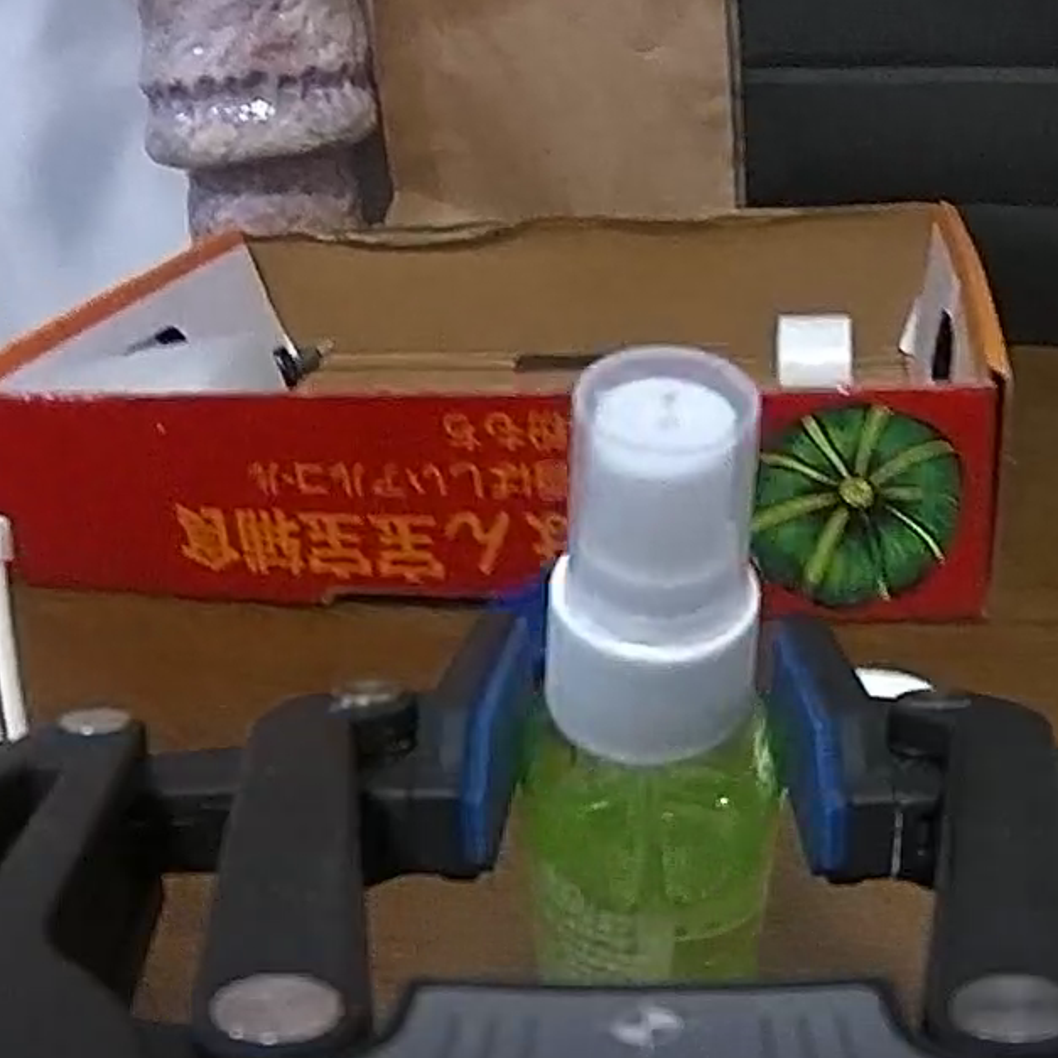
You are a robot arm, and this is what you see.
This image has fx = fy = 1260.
the white lid seen at (652, 599) width: 1.7 cm
the red box distance to camera: 34.5 cm
the white lid seen at (652, 599) longest visible dimension: 4.1 cm
